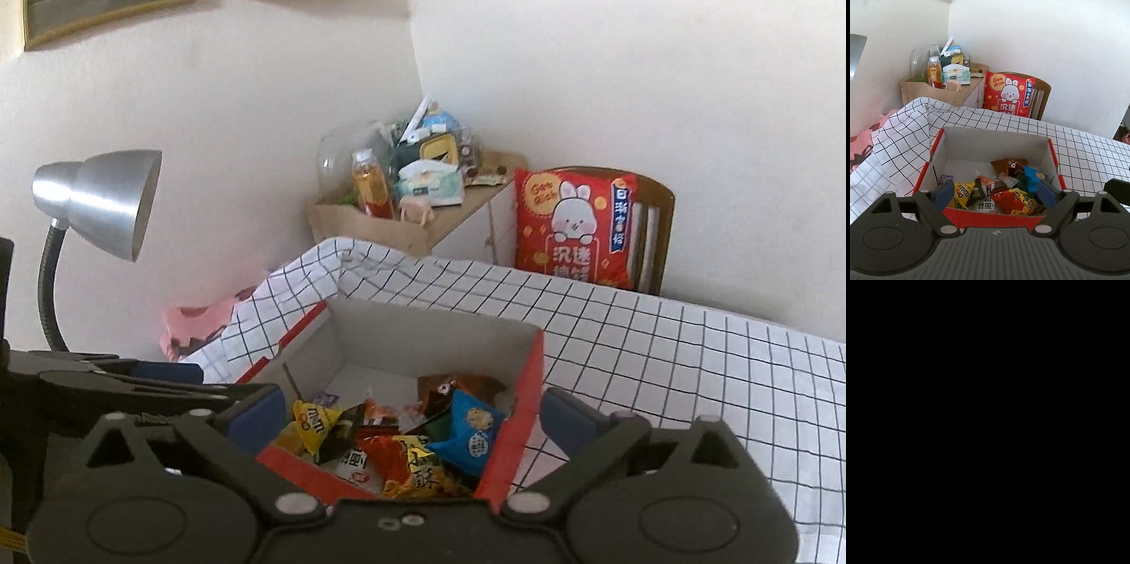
depth to the checked cloth at x=1094, y=150: 20.9 in
closer: the blue cookie bag at x=1031, y=179 or the spot at x=944, y=41: The blue cookie bag at x=1031, y=179
the wooden cabinet at x=937, y=92 depth beyond the brown bag at x=1006, y=164: 10.5 in
range offset the red rabbit cushion at x=1009, y=94 behind the yellow candy bag at x=963, y=190: 29.9 in
est. distance the wooden cabinet at x=937, y=92 to the red rabbit cushion at x=1009, y=94: 21.5 in
excess range of the red-edged cardboard box at x=995, y=133 relative to the spot at x=1027, y=197: 3.8 in
true distance the red-edged cardboard box at x=995, y=133 to the yellow candy bag at x=963, y=190: 6.4 in
